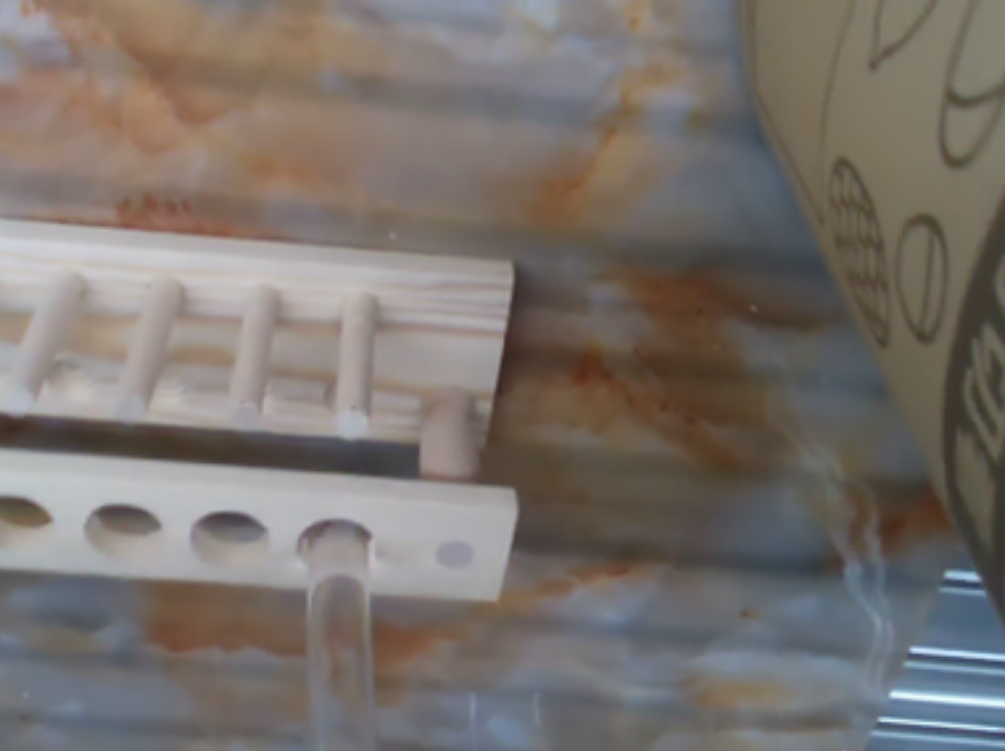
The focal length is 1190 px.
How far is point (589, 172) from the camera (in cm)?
34.3
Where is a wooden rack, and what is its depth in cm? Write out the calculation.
Position in the image: (61, 515)
Edge pixels: (57, 571), (81, 226)
Apparent span = sqrt((81 - 57)**2 + (571 - 226)**2) = 346 px
Real span ~ 10.1 cm
Depth = focal length * real span / apparent span = 1190 * 10.1 / 346 = 34.7 cm
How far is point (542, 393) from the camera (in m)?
0.39
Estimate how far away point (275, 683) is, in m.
0.48
